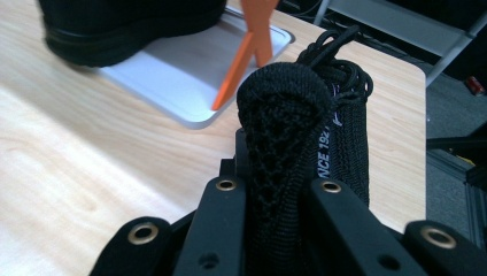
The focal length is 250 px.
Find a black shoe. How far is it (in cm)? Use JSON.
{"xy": [99, 30], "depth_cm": 27.6}
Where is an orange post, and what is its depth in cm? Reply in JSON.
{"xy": [253, 45], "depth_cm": 27.5}
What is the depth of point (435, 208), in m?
1.01
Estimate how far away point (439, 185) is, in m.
1.08
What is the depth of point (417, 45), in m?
1.43
